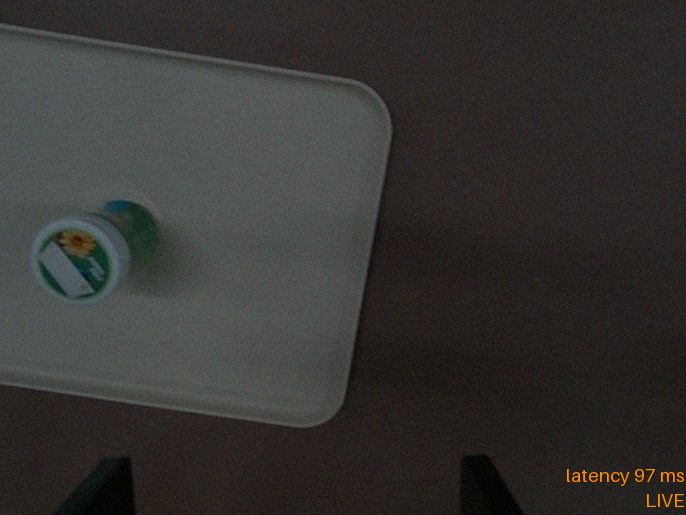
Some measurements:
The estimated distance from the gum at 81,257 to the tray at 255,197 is 13 centimetres.
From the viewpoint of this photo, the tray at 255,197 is 41 centimetres away.
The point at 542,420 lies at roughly 46 centimetres from the camera.
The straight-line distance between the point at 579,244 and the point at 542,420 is 15 centimetres.
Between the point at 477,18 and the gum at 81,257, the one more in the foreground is the gum at 81,257.
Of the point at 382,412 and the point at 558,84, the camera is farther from the point at 382,412.
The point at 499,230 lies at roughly 42 centimetres from the camera.
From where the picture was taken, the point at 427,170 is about 41 centimetres away.
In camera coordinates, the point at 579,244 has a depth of 42 centimetres.
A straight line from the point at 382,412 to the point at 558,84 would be 28 centimetres long.
